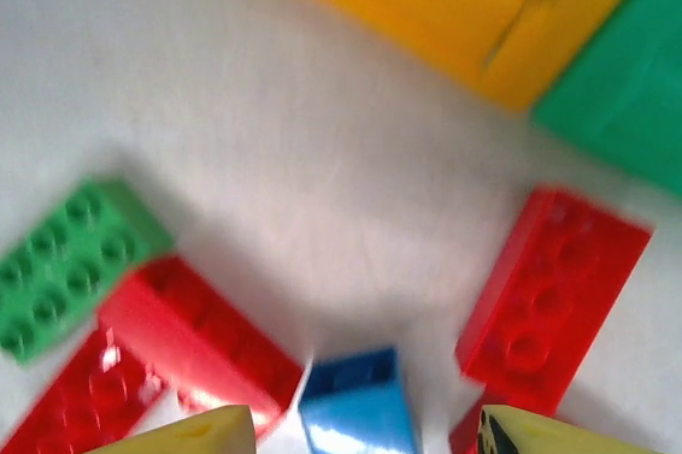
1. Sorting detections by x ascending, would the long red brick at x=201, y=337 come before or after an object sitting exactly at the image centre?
before
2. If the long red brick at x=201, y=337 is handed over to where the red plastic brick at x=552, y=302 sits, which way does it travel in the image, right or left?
right
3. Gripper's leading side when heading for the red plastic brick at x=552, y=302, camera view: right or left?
right
